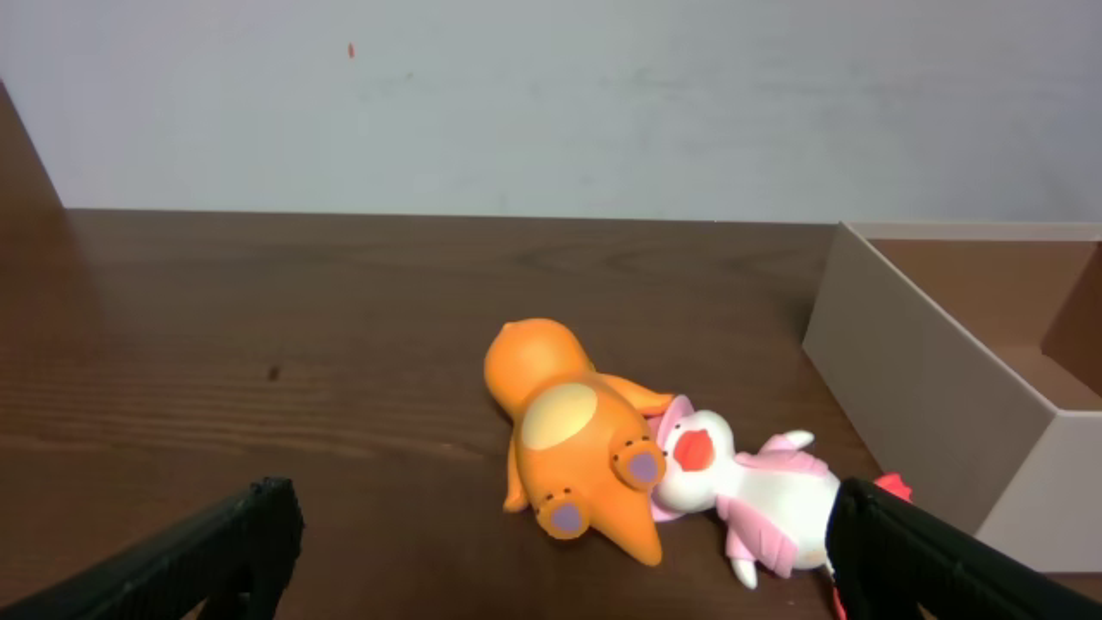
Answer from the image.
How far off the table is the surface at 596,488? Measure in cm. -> It's 4.8 centimeters up.
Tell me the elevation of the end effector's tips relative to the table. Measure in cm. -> I'd estimate 16.6 centimeters.
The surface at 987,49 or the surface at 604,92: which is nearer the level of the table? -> The surface at 604,92 is lower.
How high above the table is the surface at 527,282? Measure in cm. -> Its height is 0.0 centimeters.
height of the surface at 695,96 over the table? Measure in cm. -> It's 13.1 centimeters up.
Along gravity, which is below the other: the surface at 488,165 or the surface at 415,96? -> The surface at 488,165 is lower.
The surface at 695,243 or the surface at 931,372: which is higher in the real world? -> It's the surface at 931,372.
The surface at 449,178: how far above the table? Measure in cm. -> It's 4.1 centimeters up.
